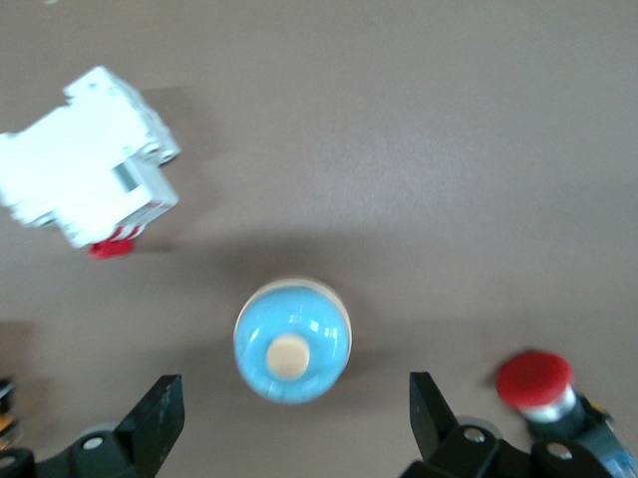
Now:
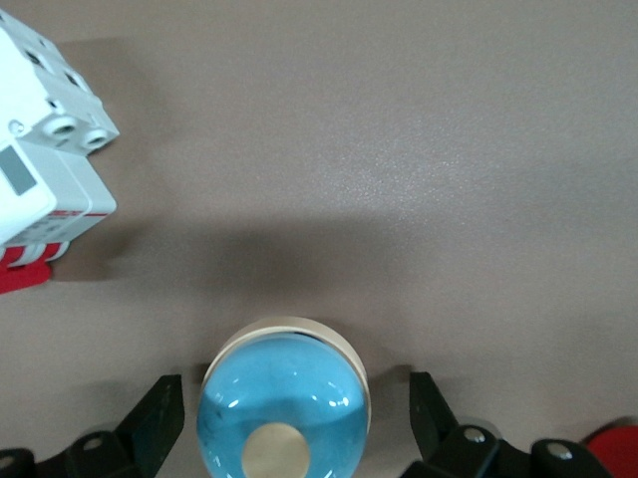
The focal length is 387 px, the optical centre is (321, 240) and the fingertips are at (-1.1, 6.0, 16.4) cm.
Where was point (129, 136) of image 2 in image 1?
[186, 153]
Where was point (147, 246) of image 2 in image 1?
[197, 228]
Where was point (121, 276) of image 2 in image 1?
[178, 250]
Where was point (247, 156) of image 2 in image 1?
[268, 167]
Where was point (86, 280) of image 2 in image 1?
[154, 252]
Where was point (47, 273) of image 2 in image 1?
[130, 246]
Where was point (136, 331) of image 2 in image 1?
[188, 289]
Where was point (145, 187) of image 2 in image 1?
[197, 188]
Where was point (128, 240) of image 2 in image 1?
[184, 224]
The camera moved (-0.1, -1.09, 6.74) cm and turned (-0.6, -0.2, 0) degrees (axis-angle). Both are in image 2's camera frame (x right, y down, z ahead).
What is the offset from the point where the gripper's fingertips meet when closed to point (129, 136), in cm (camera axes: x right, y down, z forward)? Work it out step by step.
Same point in image 1: (186, 153)
Lens distortion: small
Corrected for the turn = (186, 153) rotated by (0.6, 0.2, 0) degrees = (187, 149)
Disparity in x = 187 - 129 = 58 px
Pixels from centre = 187 - 321 = -134 px
Depth = (focal length × move right - pixels from centre × move ahead) / disparity = (387 × (-0.1) - (-134) × 6.74) / 58 = (-38.7 - (-903.16)) / 58 = 864.46 / 58 = 14.9 cm
Right of the camera = (x - centre x) × depth / focal length = (129 - 321) × 14.9 / 387 = -7.4 cm
Down from the camera = (y - centre y) × depth / focal length = (136 - 240) × 14.9 / 387 = -4.0 cm
From the fingertips = (right, down, depth) - fingertips = (-7.4, -4.0, 14.9) - (-1.1, 6.0, 16.4) = (-6.3, -10.0, -1.5) cm
If I closed now, would that point be between the fingertips? no
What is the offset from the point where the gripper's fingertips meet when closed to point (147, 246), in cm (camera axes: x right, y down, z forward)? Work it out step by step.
Same point in image 1: (197, 228)
Lens distortion: small
Corrected for the turn = (197, 228) rotated by (0.6, 0.2, 0) degrees = (198, 224)
Disparity in x = 198 - 147 = 51 px
Pixels from centre = 198 - 321 = -123 px
Depth = (focal length × move right - pixels from centre × move ahead) / disparity = (387 × (-0.1) - (-123) × 6.74) / 51 = (-38.7 - (-829.02)) / 51 = 790.32 / 51 = 15.5 cm
Right of the camera = (x - centre x) × depth / focal length = (147 - 321) × 15.5 / 387 = -7.0 cm
Down from the camera = (y - centre y) × depth / focal length = (246 - 240) × 15.5 / 387 = 0.2 cm
From the fingertips = (right, down, depth) - fingertips = (-7.0, 0.2, 15.5) - (-1.1, 6.0, 16.4) = (-5.9, -5.8, -0.9) cm
If I closed now, would that point be between the fingertips? no
